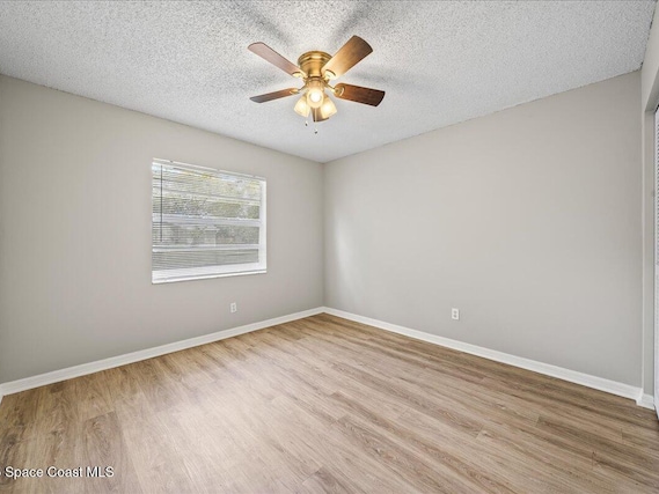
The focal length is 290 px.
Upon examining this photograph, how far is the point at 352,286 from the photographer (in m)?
4.23

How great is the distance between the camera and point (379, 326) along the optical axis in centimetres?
388

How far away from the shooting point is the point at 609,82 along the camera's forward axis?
224 cm

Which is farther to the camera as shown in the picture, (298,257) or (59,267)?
(298,257)

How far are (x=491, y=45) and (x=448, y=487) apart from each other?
8.55 feet

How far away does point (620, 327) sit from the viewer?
7.31 feet

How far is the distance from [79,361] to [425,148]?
4.08 meters

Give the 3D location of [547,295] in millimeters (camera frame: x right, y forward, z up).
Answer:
(1941, 2556, -434)

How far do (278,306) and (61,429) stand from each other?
2500mm

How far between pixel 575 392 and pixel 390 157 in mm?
2965

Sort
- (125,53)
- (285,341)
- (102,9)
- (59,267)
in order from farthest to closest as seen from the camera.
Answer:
1. (285,341)
2. (59,267)
3. (125,53)
4. (102,9)

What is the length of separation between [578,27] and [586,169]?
110cm

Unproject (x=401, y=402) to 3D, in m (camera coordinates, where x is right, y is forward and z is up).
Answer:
(0.53, 2.12, -1.15)

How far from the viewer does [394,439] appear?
1722mm

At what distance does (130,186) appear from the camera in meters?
2.79

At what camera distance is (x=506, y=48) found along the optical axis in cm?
192

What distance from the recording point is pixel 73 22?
1699mm

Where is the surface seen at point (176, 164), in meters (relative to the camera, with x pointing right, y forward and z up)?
(-1.67, 3.10, 0.90)

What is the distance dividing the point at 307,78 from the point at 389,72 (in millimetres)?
676

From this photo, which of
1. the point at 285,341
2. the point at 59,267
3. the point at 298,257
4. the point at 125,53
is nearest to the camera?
the point at 125,53

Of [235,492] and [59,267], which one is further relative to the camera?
[59,267]

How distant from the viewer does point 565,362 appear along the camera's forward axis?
8.05 ft

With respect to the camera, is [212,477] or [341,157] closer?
[212,477]
